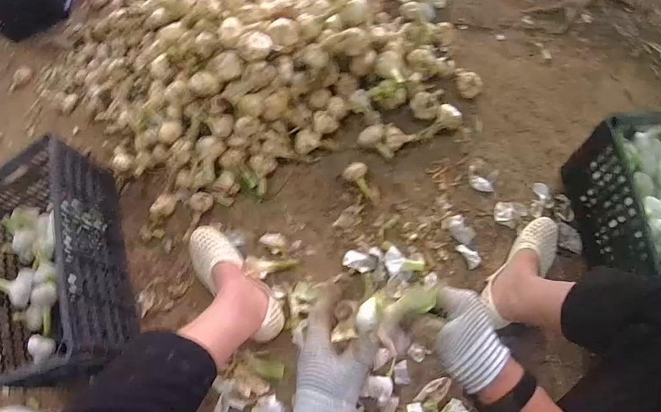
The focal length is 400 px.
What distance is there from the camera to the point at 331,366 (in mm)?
339

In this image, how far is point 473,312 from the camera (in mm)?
354

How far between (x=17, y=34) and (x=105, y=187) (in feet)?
3.225

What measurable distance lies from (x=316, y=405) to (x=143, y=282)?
0.532m

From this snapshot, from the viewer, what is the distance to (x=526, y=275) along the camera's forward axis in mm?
586

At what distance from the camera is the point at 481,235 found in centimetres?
72.3

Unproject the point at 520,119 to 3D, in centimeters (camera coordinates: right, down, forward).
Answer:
(41.4, -20.0, 78.1)

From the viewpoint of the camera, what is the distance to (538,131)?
77.2 centimetres

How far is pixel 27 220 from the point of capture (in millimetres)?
696

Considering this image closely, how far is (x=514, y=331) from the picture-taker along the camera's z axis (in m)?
0.673

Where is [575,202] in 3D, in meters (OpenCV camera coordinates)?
(0.497, -0.034, 0.696)

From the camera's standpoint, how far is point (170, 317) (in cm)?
68.4

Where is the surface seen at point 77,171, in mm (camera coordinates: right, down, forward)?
(-474, -86, 656)

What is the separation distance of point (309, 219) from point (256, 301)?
200 millimetres

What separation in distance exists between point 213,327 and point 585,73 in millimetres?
1014

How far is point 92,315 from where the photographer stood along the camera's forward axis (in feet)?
1.781
